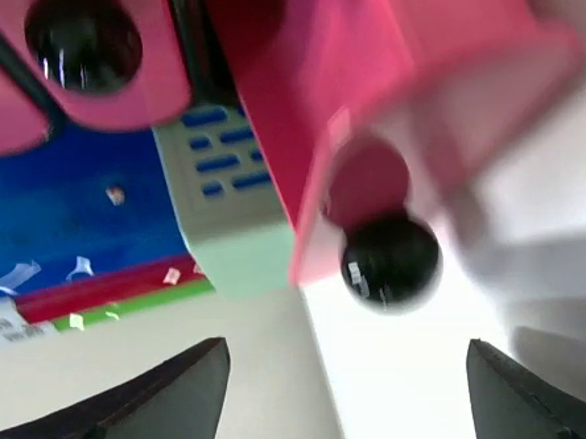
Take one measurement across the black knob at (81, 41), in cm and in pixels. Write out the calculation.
True span: about 2.9 cm
Edges: (40, 65), (128, 16)
Span in the image = sqrt((128 - 40)^2 + (65 - 16)^2) = 101 px
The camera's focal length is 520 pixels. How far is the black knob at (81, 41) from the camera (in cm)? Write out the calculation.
Depth = focal length * true span / span in the image = 520 * 2.9 / 101 = 14.9 cm
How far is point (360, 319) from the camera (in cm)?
34.3
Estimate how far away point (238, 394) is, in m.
0.66
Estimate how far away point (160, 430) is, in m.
0.10
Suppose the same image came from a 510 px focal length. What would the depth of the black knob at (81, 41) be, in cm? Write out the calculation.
Depth = focal length * true span / span in the image = 510 * 2.9 / 101 = 14.6 cm
